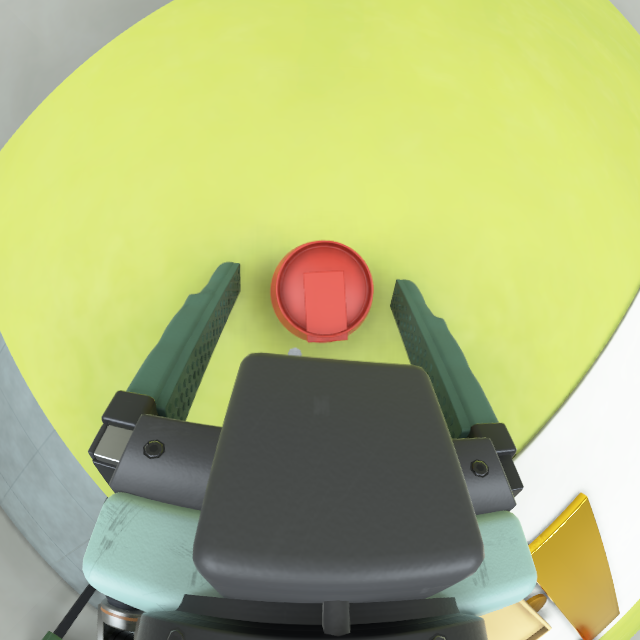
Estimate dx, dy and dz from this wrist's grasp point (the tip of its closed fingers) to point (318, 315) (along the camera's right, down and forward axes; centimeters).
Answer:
(0.1, 1.7, -5.8)

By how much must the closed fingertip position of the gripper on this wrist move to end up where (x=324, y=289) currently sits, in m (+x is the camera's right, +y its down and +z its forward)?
(0.003, 0.008, -0.058)

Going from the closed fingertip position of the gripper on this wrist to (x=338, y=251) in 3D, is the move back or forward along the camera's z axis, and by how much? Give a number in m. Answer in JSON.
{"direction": "back", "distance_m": 0.057}

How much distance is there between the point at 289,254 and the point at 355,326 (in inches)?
1.40

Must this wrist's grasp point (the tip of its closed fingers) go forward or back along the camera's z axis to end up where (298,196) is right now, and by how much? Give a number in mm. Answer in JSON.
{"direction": "forward", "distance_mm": 27}

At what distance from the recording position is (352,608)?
0.028m

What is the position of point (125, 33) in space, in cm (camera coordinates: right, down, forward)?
(-18.6, -27.4, 18.0)

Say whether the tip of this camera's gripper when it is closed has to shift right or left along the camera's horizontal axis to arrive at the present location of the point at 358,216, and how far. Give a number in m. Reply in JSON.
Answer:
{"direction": "right", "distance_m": 0.026}

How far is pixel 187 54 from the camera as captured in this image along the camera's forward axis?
186mm

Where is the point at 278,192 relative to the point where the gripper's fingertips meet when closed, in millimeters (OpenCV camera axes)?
(-25, -63, 26)

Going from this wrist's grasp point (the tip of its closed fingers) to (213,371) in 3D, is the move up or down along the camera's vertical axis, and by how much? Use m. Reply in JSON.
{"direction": "down", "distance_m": 0.051}

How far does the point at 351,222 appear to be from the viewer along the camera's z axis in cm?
19.7

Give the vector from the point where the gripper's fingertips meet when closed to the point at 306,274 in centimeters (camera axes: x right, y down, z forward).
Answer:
(-0.3, 0.3, -5.9)

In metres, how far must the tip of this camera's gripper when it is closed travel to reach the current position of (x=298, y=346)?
0.048

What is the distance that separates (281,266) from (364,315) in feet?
0.106

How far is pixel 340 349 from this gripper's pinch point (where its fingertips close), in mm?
50

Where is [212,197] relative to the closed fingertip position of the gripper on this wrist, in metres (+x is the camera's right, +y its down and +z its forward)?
(-0.069, -0.061, 0.024)

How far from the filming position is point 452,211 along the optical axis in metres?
0.201

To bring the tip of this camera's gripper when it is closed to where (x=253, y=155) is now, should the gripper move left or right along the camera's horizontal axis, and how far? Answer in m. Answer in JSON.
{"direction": "left", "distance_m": 0.043}

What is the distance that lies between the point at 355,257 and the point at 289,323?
0.033 meters
